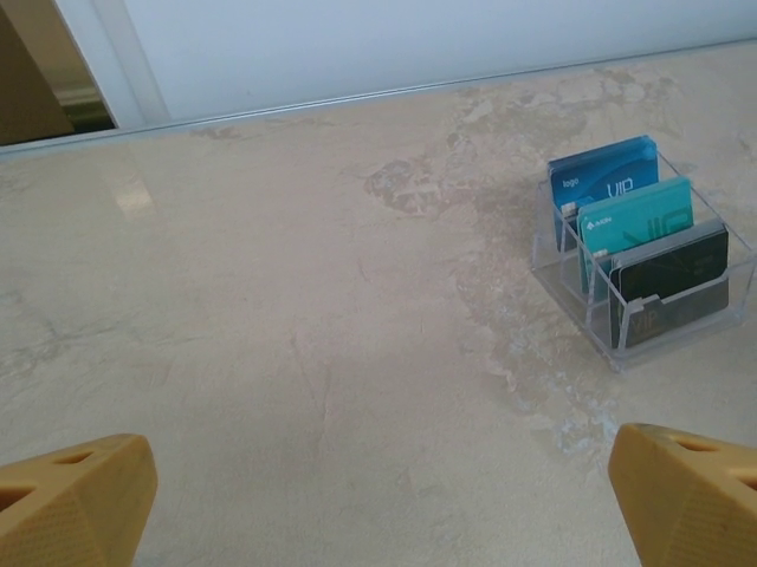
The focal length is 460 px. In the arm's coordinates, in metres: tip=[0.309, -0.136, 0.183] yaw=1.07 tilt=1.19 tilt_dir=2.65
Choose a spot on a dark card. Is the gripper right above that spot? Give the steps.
Dark card: pixel (668, 266)
Spot straight below the gripper: below the image
Offset right in the image: about 0.178 m
Offset up in the image: about 0.160 m
Image right, in the arm's axes = (cos(yaw), sin(yaw)) = (cos(1.07), sin(1.07)) = (0.480, 0.877)
Image up, in the arm's axes = (-sin(yaw), cos(yaw)) = (-0.877, 0.480)
Move = offset right * image right + offset up * image up = 0.178 * (0.480, 0.877) + 0.160 * (-0.877, 0.480) = (-0.055, 0.233) m
Target = tip + move = (0.309, -0.136) + (-0.055, 0.233) = (0.254, 0.097) m
Length of the move = sqrt((-0.055)^2 + 0.233^2) = 0.239 m
Lined up (within 0.02 m)? 0.239 >= 0.02, so no
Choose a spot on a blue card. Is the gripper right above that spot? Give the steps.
Blue card: pixel (601, 180)
Spot straight below the gripper: below the image
Offset right in the image: about 0.149 m
Offset up in the image: about 0.222 m
Image right, in the arm's axes = (cos(yaw), sin(yaw)) = (cos(1.07), sin(1.07)) = (0.480, 0.877)
Image up, in the arm's axes = (-sin(yaw), cos(yaw)) = (-0.877, 0.480)
Move = offset right * image right + offset up * image up = 0.149 * (0.480, 0.877) + 0.222 * (-0.877, 0.480) = (-0.123, 0.237) m
Target = tip + move = (0.309, -0.136) + (-0.123, 0.237) = (0.186, 0.101) m
Length of the move = sqrt((-0.123)^2 + 0.237^2) = 0.267 m
Lined up (within 0.02 m)? 0.267 >= 0.02, so no
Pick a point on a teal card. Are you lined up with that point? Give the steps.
Teal card: pixel (633, 219)
Spot straight below the gripper: below the image
Offset right in the image: about 0.164 m
Offset up in the image: about 0.194 m
Image right, in the arm's axes = (cos(yaw), sin(yaw)) = (cos(1.07), sin(1.07)) = (0.480, 0.877)
Image up, in the arm's axes = (-sin(yaw), cos(yaw)) = (-0.877, 0.480)
Move = offset right * image right + offset up * image up = 0.164 * (0.480, 0.877) + 0.194 * (-0.877, 0.480) = (-0.091, 0.237) m
Target = tip + move = (0.309, -0.136) + (-0.091, 0.237) = (0.218, 0.101) m
Length of the move = sqrt((-0.091)^2 + 0.237^2) = 0.254 m
Lined up (within 0.02 m)? 0.254 >= 0.02, so no
